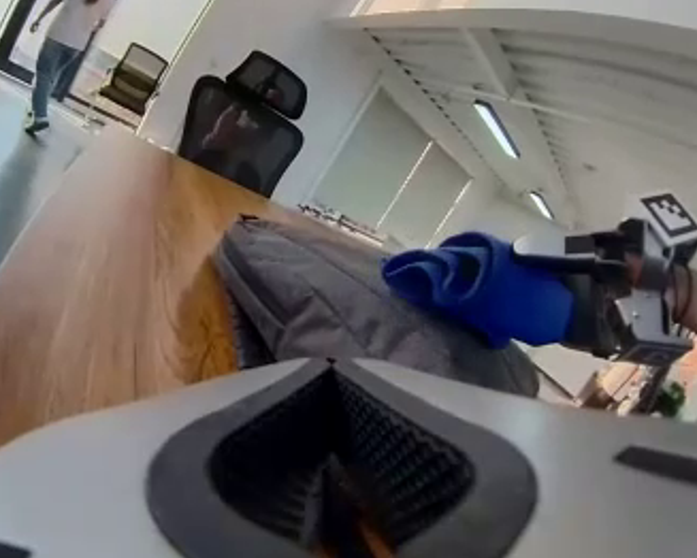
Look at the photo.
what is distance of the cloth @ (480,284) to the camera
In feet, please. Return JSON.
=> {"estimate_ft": 0.9}
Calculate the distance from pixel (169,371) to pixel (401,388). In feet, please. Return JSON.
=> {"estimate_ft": 0.7}
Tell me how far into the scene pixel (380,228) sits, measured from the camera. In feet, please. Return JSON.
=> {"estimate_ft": 17.4}
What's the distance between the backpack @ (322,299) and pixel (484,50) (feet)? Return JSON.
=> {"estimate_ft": 9.4}
